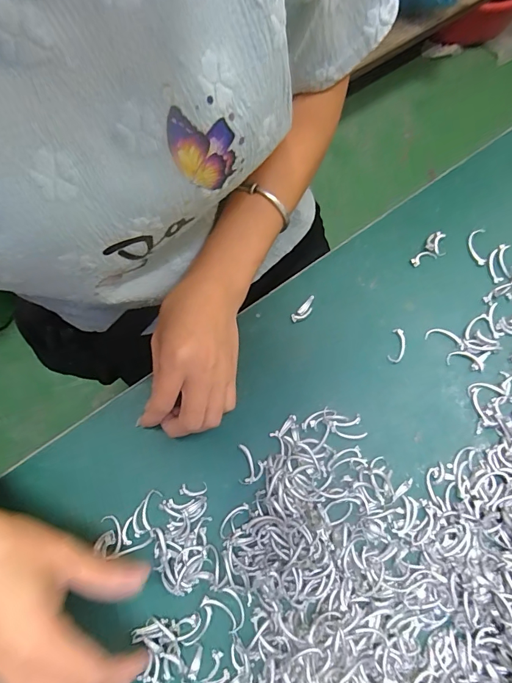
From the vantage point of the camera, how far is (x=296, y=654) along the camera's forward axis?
26.9 centimetres

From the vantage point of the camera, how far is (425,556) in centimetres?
29.6

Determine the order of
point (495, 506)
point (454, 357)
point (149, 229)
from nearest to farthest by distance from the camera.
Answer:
point (149, 229) → point (495, 506) → point (454, 357)

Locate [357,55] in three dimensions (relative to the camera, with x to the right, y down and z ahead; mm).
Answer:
(79, -221, 320)

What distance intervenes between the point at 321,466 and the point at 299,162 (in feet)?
0.844

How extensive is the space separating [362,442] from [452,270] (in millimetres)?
176

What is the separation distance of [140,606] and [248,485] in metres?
0.113

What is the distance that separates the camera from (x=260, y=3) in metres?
0.199

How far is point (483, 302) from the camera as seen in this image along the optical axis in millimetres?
356

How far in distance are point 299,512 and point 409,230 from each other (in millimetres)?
264

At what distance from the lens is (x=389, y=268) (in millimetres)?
365

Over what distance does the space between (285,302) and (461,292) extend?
158mm

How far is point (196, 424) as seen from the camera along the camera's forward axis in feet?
0.960

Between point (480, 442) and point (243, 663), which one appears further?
point (480, 442)

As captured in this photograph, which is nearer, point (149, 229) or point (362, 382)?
point (149, 229)

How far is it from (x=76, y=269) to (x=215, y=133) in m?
0.114

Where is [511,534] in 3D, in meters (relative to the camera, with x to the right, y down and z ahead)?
(0.192, 0.145, 0.296)

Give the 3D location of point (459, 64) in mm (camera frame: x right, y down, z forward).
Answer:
(691, -937, 1389)

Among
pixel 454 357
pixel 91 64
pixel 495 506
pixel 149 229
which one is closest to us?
pixel 91 64

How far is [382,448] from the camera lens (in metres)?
0.323

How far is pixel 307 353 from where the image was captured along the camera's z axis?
0.344m

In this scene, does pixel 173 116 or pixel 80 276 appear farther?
pixel 80 276

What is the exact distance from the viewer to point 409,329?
1.152 ft
